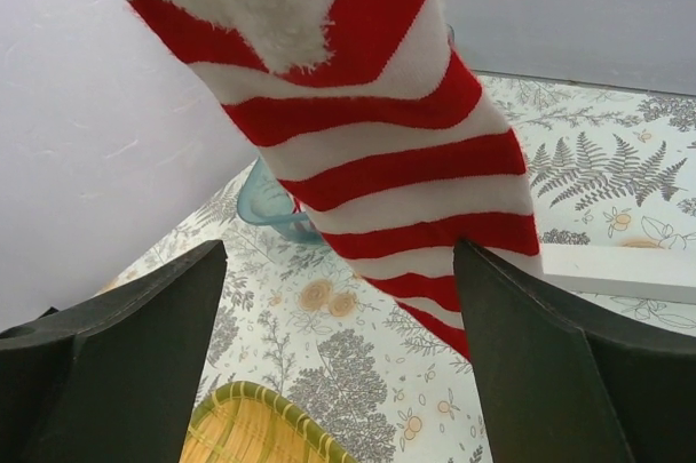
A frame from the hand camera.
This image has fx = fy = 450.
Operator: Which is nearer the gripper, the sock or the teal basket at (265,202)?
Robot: sock
